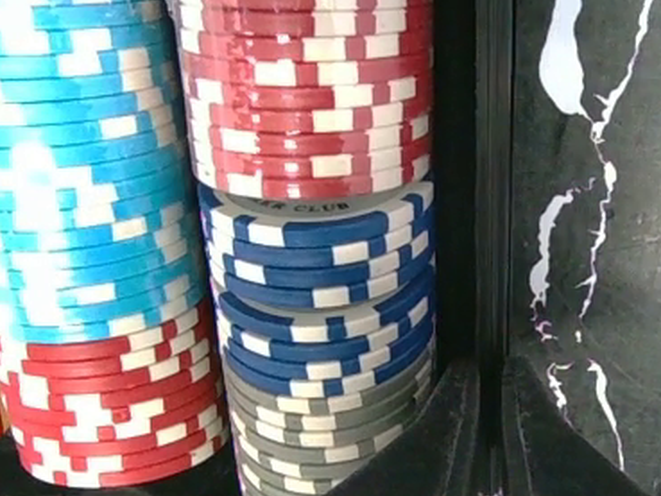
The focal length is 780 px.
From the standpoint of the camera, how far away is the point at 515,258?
163 millimetres

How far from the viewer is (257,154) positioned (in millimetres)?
119

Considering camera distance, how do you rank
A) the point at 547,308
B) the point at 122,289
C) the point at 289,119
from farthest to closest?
the point at 547,308 > the point at 122,289 > the point at 289,119

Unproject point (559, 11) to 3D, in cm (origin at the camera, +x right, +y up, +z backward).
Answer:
(4.3, 4.5, -14.2)

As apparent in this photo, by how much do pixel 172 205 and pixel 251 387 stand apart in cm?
3.4

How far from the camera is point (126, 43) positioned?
0.426 feet

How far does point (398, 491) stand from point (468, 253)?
0.214 feet

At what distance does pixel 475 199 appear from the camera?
13.5 cm

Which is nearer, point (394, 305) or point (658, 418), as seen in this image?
point (394, 305)

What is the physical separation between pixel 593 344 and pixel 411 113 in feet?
0.252

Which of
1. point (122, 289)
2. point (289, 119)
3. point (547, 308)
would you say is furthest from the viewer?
point (547, 308)

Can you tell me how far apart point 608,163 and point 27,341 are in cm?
11.0

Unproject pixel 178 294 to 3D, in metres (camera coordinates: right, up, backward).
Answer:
(-0.026, -0.008, -0.147)

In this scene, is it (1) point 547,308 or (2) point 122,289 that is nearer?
(2) point 122,289

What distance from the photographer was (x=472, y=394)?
120 mm

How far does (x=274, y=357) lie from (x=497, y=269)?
4.1 centimetres

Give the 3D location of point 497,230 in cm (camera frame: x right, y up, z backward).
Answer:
(2.9, 0.3, -13.3)

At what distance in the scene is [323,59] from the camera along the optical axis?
112 mm

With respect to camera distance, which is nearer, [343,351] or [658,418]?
[343,351]

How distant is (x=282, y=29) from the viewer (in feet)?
0.362

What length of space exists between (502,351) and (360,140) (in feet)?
0.158

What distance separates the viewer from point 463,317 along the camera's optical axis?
0.472 ft

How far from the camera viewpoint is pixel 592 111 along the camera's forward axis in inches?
5.80
